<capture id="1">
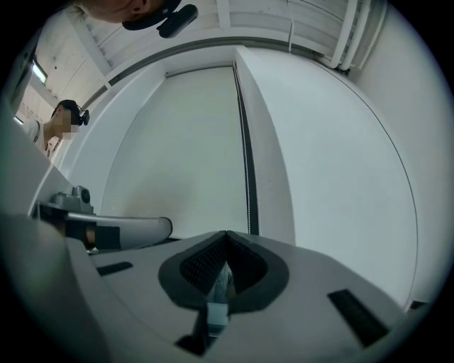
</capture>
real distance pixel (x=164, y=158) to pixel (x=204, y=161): 181 mm.
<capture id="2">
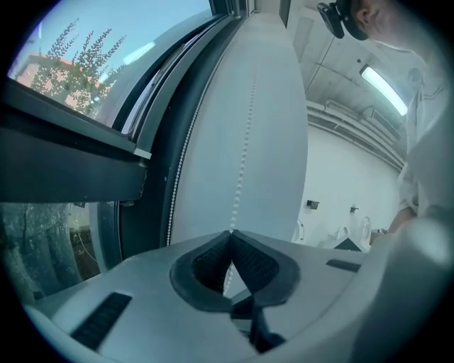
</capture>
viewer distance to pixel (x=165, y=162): 165 mm.
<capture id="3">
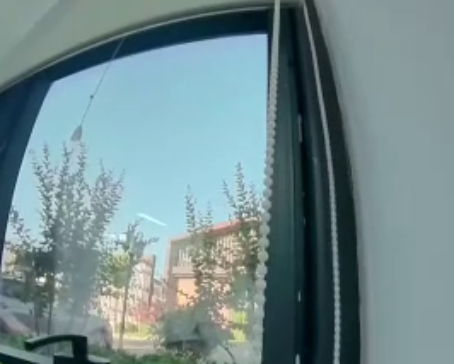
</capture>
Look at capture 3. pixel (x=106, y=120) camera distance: 543 mm.
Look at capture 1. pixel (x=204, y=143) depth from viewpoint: 426 mm.
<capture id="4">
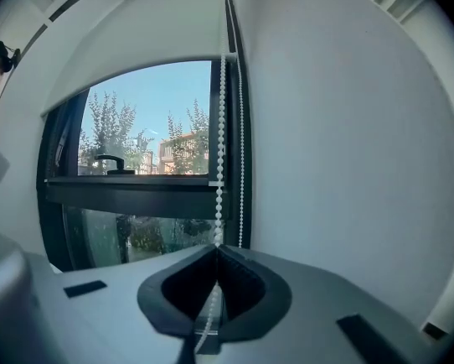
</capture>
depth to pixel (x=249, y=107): 229 mm.
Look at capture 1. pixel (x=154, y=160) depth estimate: 412 mm.
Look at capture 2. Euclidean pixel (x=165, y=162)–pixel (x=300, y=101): 294 mm.
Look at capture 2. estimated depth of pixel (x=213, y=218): 188 mm.
